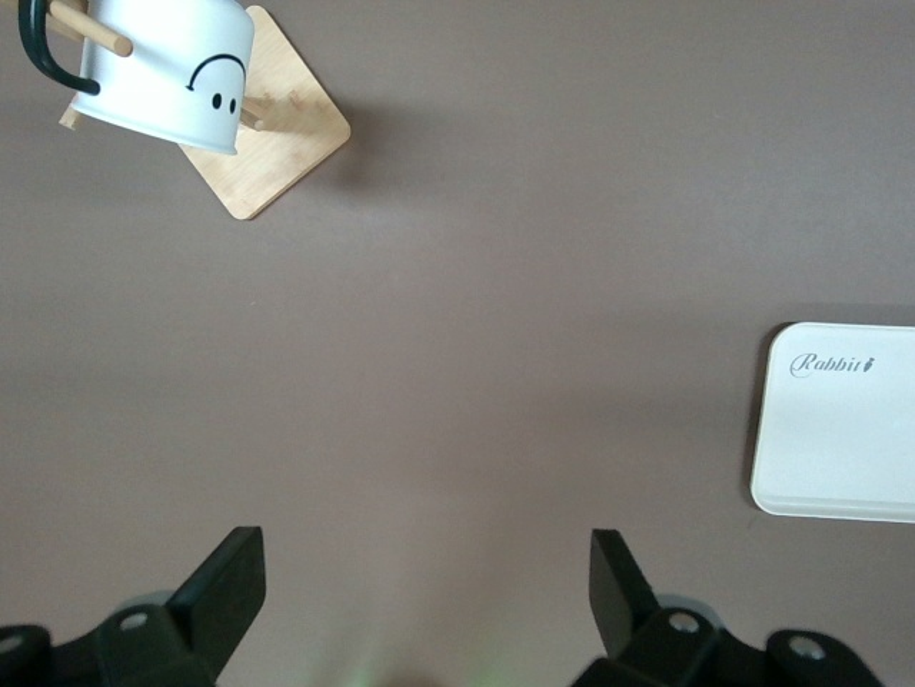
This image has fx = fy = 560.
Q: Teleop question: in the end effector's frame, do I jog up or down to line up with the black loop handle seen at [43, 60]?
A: up
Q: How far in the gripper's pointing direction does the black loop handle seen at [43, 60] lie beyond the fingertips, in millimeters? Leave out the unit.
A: 148
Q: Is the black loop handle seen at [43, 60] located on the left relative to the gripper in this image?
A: Yes
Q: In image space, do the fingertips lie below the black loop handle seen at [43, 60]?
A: Yes
